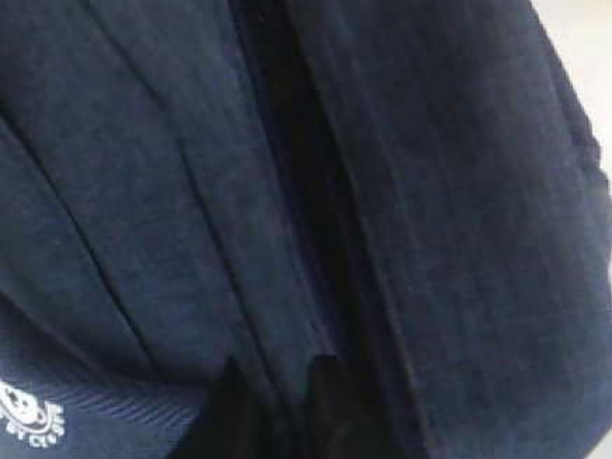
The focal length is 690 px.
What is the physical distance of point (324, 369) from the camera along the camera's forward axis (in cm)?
10.7

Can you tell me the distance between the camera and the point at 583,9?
0.976ft

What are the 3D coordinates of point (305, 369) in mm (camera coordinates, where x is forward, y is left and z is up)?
(108, 0, -22)

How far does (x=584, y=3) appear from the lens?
0.297 meters

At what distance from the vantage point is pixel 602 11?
299mm

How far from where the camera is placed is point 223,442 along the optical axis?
8.8cm

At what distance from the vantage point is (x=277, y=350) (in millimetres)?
104

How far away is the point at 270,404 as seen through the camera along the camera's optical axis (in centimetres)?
10.0

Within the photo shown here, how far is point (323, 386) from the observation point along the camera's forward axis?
102 mm

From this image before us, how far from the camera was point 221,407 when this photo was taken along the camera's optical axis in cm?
9.7
